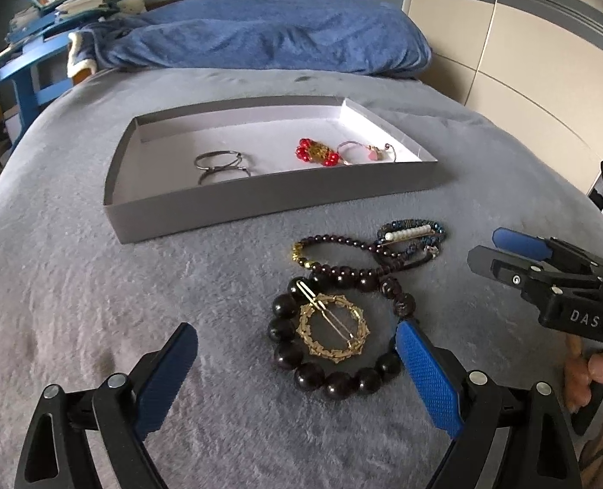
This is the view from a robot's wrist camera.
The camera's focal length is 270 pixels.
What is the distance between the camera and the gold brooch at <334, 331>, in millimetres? 138 mm.
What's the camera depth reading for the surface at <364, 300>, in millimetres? 156 mm.
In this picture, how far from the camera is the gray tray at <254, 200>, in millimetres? 181 mm.
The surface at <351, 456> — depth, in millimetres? 92 mm.
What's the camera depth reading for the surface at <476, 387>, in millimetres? 59 mm.
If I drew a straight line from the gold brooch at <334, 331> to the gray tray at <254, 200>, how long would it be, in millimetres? 102 mm.
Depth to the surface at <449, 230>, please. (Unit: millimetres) 218 mm.
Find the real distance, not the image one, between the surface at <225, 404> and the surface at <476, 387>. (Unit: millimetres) 106 mm.
